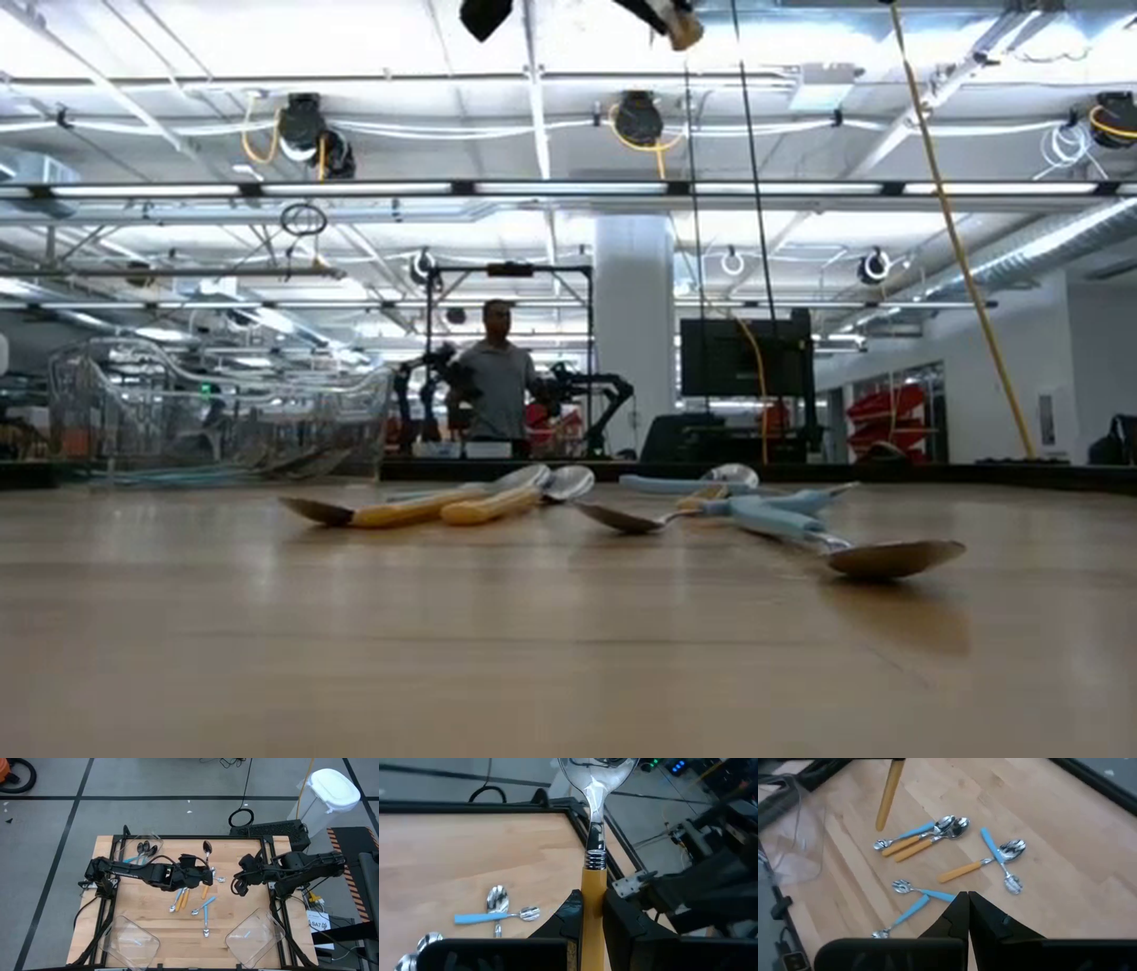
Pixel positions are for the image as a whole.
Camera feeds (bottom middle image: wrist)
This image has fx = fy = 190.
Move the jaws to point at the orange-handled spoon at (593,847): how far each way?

0.2 centimeters to the right / 3.2 centimeters up.

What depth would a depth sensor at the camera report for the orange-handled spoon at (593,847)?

9.5 centimeters.

